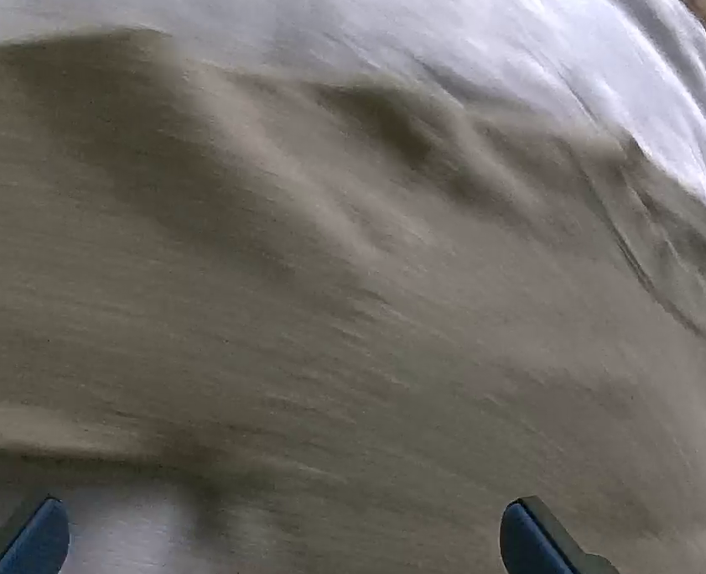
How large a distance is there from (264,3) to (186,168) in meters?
0.117

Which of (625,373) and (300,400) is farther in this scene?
(625,373)

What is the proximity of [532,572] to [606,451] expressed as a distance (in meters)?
0.117

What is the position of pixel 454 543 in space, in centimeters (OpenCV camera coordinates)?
(3.5, 8.1, 15.1)

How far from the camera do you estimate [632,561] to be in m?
0.166

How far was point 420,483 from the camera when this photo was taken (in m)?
0.155

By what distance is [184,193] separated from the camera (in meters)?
0.163

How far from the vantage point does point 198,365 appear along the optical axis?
14.6cm

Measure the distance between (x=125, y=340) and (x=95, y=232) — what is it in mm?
36

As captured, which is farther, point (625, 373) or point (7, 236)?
point (625, 373)

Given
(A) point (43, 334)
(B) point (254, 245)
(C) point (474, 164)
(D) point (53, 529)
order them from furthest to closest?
(C) point (474, 164), (B) point (254, 245), (A) point (43, 334), (D) point (53, 529)

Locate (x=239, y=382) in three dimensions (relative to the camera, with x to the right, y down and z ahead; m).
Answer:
(-0.033, 0.028, 0.149)

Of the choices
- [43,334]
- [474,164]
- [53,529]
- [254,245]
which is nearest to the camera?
[53,529]

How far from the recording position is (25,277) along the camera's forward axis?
0.131 metres

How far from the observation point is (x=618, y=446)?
0.184 m

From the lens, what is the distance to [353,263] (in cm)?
17.8

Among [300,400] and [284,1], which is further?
[284,1]

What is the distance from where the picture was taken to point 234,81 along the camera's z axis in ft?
0.632

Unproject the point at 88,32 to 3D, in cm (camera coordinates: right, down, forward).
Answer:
(-10.1, -10.7, 17.1)

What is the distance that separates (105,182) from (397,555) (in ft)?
0.499

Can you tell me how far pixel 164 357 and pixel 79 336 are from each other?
2.6 cm

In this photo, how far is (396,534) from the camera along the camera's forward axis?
14.7 centimetres
